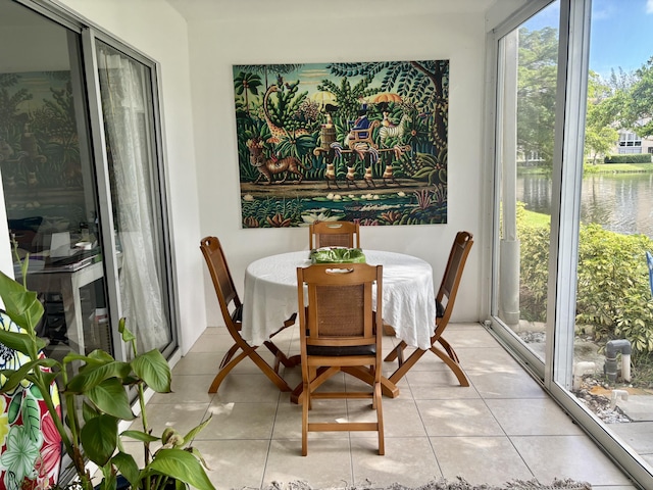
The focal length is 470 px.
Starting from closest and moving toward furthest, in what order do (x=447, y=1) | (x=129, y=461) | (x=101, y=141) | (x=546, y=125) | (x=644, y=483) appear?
(x=129, y=461) < (x=644, y=483) < (x=101, y=141) < (x=546, y=125) < (x=447, y=1)

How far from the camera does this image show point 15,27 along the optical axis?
76.2 inches

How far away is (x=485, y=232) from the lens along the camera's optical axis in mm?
4180

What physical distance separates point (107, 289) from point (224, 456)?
1.11 m

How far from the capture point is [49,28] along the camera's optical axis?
2.15 m

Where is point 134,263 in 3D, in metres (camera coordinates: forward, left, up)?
(2.93, 1.20, -0.12)

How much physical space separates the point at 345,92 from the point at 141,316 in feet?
7.99

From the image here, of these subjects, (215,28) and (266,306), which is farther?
(215,28)

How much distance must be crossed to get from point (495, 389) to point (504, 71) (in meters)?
2.50

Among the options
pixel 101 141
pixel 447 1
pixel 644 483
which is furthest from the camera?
pixel 447 1

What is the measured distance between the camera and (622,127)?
2.25 m

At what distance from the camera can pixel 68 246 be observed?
7.54 ft

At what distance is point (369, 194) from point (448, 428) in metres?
2.14

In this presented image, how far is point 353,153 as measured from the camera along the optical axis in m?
4.10

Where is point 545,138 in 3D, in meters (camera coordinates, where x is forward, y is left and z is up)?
(3.09, -1.44, 0.70)

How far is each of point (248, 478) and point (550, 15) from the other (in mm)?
3217

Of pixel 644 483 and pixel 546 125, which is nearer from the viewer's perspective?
pixel 644 483

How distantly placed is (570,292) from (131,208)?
2.69 m

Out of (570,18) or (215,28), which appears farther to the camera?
(215,28)

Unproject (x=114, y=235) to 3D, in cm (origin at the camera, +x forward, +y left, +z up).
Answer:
(267, 120, 6)

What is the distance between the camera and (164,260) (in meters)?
3.47

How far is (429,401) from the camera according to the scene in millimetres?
2906

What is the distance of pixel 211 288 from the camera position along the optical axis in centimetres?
432
